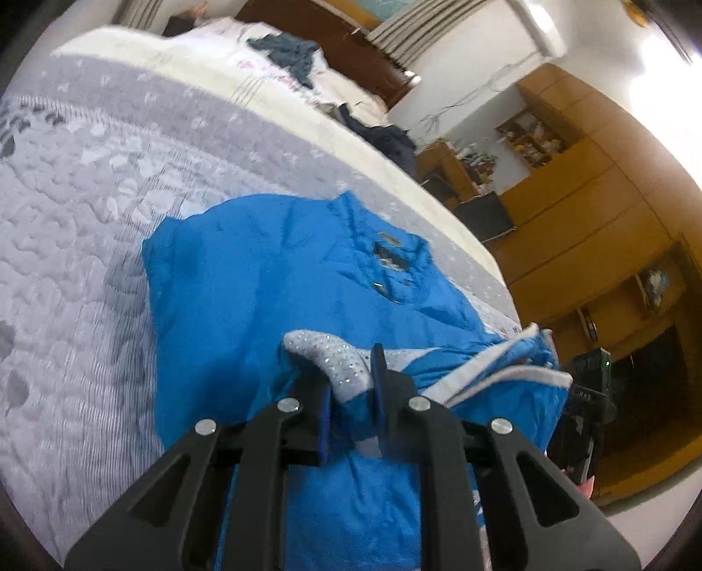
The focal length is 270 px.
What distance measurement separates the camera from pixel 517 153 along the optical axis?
233.2cm

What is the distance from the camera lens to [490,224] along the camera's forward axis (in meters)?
1.853

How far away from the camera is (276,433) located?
0.064 meters

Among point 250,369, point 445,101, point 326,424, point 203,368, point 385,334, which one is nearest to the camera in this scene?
point 326,424

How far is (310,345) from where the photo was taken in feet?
0.342

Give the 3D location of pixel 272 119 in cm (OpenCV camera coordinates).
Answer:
(-12.6, -26.3, 34.6)

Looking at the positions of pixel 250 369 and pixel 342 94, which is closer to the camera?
pixel 250 369

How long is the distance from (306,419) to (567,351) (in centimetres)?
208.7

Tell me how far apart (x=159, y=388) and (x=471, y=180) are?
8.736ft

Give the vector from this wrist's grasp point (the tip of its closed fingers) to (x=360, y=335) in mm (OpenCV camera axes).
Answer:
(6, 1, 78)

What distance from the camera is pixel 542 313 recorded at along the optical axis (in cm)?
147.6

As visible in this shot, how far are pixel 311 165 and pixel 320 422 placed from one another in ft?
1.171

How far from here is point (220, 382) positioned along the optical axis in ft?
0.401

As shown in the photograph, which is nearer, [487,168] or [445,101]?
[445,101]

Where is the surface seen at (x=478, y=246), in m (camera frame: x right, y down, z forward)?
(0.432, -0.150, 0.858)

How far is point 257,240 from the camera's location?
0.199m

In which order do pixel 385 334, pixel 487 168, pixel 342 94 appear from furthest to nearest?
pixel 487 168, pixel 342 94, pixel 385 334

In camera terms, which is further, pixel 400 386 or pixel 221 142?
pixel 221 142

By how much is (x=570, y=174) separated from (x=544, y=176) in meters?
0.233

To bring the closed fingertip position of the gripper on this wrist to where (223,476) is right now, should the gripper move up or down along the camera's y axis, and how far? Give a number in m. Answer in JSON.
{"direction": "down", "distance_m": 0.019}

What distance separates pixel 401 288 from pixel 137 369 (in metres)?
0.294

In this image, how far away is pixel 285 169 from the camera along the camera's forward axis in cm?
30.8

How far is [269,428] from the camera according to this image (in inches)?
2.57

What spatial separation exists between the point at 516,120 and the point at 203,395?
362.8cm

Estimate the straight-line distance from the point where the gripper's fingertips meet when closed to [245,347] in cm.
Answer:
6.2

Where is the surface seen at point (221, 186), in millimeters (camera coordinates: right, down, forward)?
(-129, -101, 228)

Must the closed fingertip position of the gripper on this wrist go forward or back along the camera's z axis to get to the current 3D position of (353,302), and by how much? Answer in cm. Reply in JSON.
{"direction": "forward", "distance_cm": 9.2}
